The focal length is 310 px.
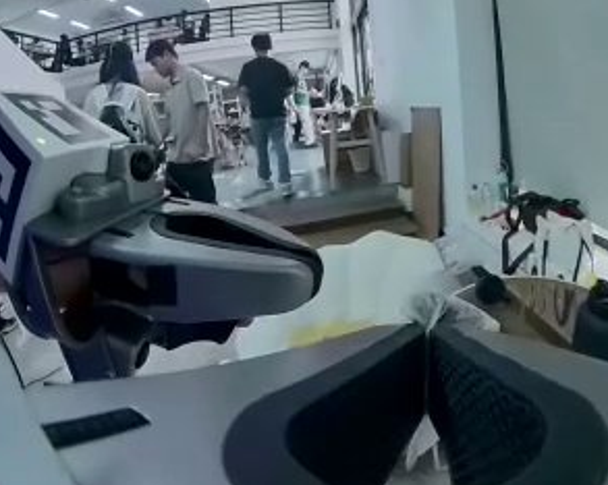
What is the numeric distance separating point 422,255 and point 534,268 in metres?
0.48

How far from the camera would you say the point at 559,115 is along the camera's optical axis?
928 mm

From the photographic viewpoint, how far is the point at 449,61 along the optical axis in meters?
1.40

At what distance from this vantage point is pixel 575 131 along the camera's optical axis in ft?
2.81

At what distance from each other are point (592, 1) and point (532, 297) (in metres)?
1.12

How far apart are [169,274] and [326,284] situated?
4.340 feet

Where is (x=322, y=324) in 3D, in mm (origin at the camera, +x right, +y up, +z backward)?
(69, -344, -1368)

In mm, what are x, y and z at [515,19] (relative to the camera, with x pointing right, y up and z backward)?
(940, 1068, -1013)

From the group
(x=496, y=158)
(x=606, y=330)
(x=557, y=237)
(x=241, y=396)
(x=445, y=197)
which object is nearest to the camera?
(x=241, y=396)

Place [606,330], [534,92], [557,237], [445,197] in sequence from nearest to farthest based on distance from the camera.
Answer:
[606,330]
[557,237]
[534,92]
[445,197]

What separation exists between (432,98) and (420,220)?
3.355ft

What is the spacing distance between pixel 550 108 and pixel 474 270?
2.776 ft

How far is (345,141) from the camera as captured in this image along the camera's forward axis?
3258mm

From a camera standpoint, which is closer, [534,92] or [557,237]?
[557,237]

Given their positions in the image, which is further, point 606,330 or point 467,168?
point 467,168

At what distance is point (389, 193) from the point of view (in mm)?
2740

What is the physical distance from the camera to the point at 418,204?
2.43 meters

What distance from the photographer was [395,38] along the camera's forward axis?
7.386ft

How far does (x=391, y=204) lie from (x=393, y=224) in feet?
0.79

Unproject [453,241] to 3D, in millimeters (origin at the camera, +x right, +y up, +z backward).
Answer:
(737, -15, -1471)

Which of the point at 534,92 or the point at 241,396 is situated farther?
the point at 534,92

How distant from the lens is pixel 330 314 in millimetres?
1406

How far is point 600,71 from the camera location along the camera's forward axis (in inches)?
25.16
